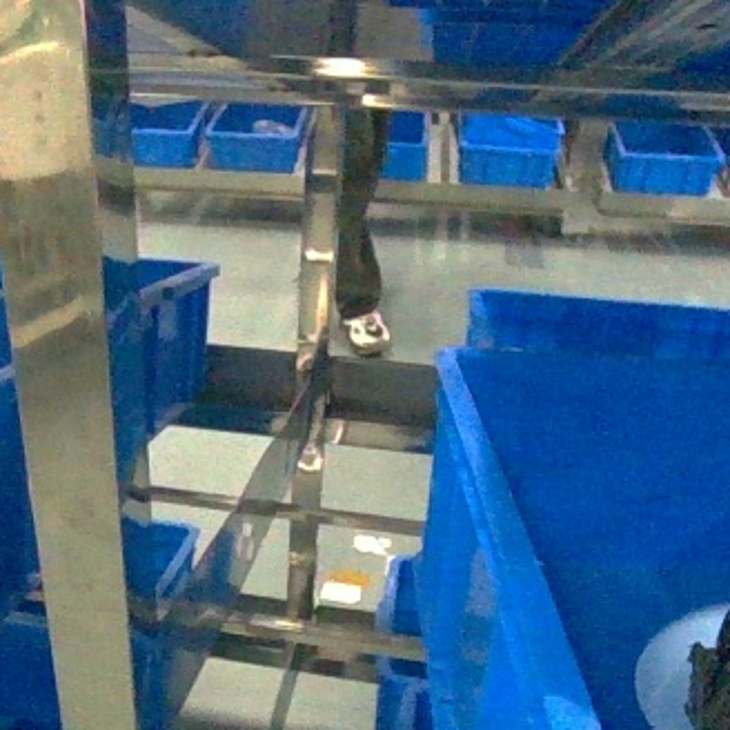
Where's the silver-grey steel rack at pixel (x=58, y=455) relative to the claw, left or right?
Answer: left
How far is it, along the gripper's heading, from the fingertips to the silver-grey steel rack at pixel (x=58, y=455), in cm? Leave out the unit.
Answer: 22.0
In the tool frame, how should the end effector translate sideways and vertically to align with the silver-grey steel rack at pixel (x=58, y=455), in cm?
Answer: left by 8.2, down by 10.5
